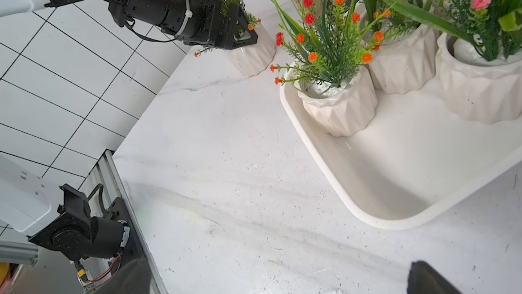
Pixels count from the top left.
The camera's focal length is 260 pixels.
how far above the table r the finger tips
22.5 cm
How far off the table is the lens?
31.8 cm
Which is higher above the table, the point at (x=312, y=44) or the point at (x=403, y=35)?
the point at (x=312, y=44)
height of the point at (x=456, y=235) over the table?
0.0 cm
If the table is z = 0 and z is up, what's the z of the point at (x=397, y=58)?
6.6 cm
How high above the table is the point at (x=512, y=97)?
4.8 cm
